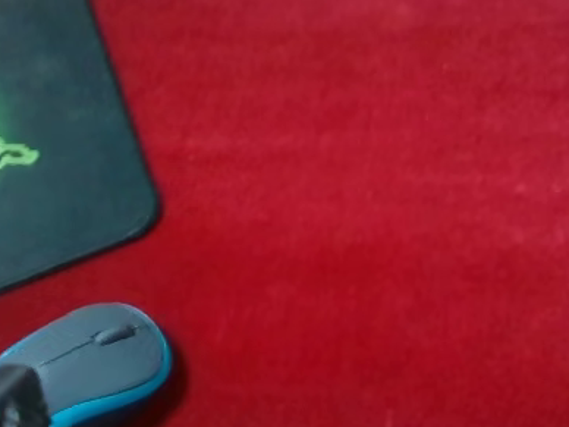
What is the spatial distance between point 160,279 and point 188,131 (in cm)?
10.3

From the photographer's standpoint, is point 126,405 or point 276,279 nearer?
point 126,405

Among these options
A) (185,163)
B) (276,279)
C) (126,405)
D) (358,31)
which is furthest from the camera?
(358,31)

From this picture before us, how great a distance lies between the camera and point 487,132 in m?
0.492

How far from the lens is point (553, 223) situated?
1.472ft

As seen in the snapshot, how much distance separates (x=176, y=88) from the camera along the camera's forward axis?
0.555 m

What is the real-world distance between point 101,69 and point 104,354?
221 mm

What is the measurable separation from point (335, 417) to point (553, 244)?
140 millimetres

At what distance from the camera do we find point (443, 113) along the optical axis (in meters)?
0.507

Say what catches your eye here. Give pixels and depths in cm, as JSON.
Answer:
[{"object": "mouse", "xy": [90, 366], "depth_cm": 41.0}]

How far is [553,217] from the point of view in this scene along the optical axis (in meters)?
0.450

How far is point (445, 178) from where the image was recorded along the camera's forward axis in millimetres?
478

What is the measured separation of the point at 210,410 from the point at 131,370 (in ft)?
0.134

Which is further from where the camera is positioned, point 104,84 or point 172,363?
point 104,84

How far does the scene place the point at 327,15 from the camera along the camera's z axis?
1.885 ft

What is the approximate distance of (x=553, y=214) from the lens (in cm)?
45.2

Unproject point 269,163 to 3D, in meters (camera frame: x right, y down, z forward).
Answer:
(-0.009, -0.028, 0.506)

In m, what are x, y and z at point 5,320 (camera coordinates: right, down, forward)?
(-0.141, 0.054, 0.471)
